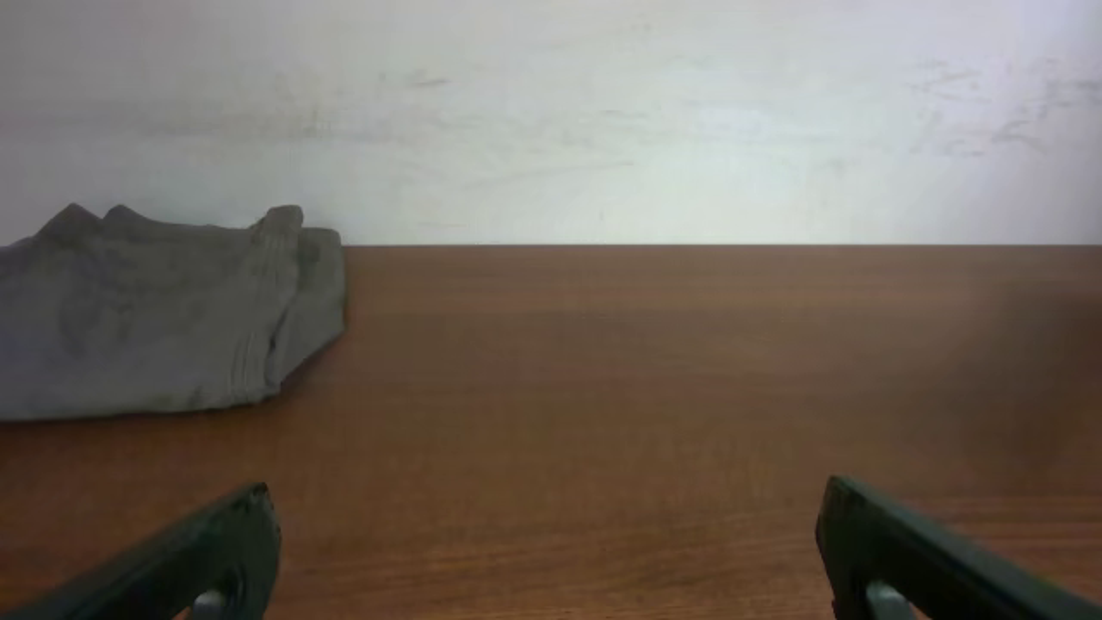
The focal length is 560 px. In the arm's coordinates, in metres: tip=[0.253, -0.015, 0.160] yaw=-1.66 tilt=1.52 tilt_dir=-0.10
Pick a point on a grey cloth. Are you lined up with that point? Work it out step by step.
Grey cloth: pixel (166, 317)
Where the gripper would land if lowered straight down: below the image
Offset right in the image: about -0.281 m
Offset up in the image: about 0.294 m
Image right, in the arm's axes = (cos(yaw), sin(yaw)) = (cos(-1.66), sin(-1.66)) = (-0.089, -0.996)
Image up, in the arm's axes = (-sin(yaw), cos(yaw)) = (0.996, -0.089)
Move = offset right * image right + offset up * image up = -0.281 * (-0.089, -0.996) + 0.294 * (0.996, -0.089) = (0.318, 0.254) m
Target = tip + move = (0.253, -0.015) + (0.318, 0.254) = (0.571, 0.239) m
Length of the move = sqrt(0.318^2 + 0.254^2) = 0.407 m
Lined up (within 0.02 m)? 0.407 >= 0.02, so no
